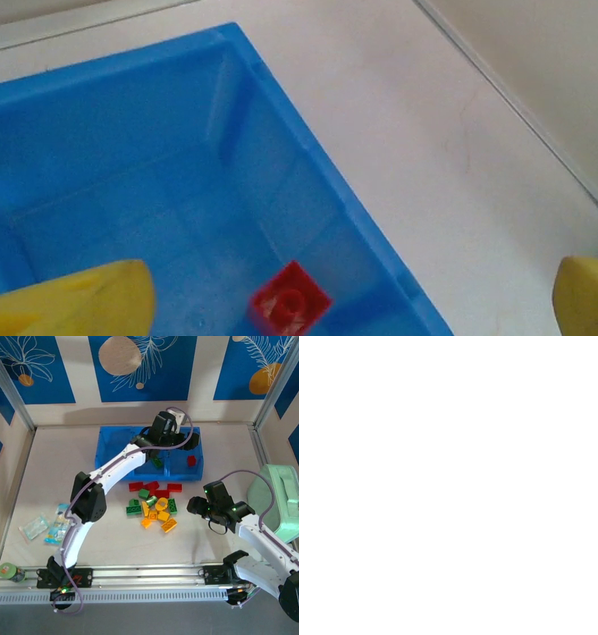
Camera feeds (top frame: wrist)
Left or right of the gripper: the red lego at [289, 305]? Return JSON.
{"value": "left"}
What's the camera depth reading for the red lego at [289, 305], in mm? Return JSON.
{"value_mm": 254}
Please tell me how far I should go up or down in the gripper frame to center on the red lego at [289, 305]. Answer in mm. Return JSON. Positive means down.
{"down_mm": 135}
